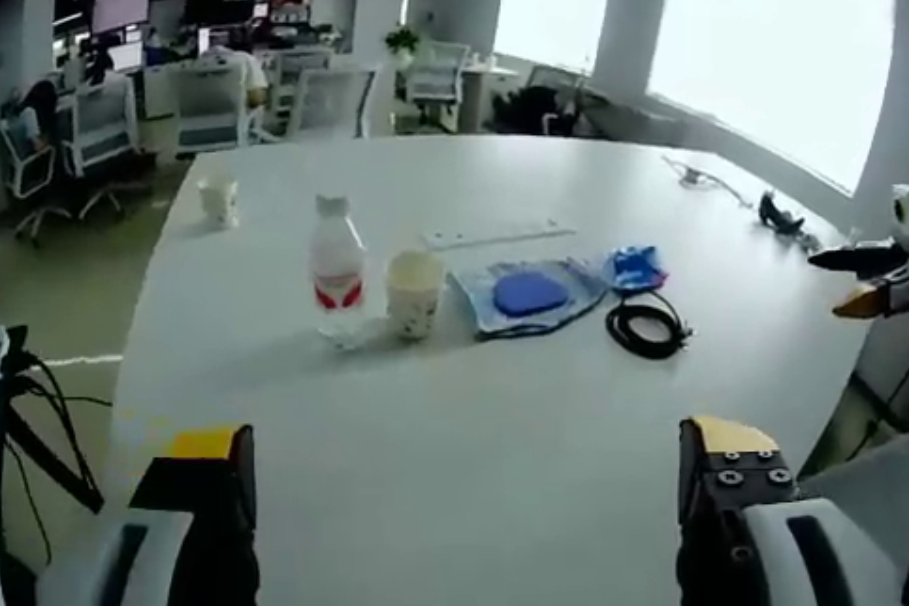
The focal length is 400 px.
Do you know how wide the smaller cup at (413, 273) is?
Approximately 5.1 cm
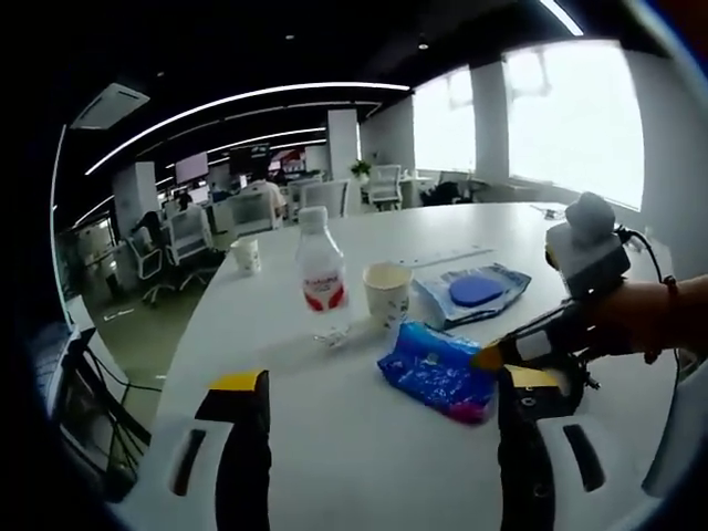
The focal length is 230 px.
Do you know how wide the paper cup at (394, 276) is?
Approximately 5.2 cm
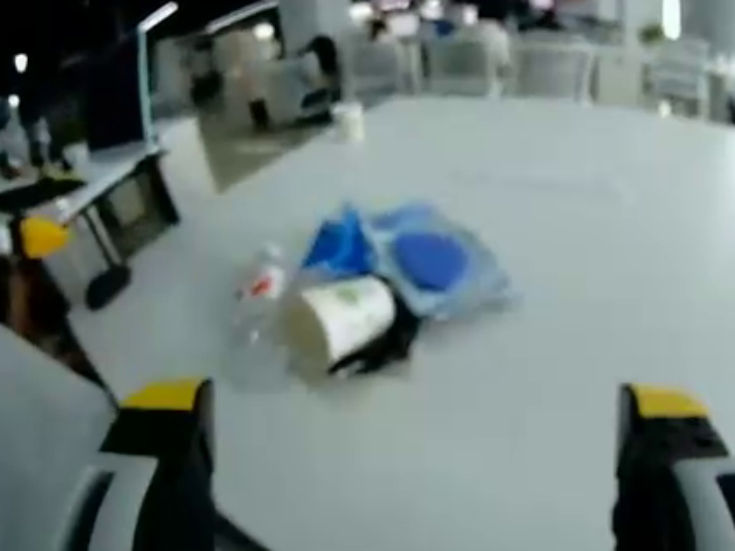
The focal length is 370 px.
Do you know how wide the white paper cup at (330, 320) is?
Approximately 6.0 cm
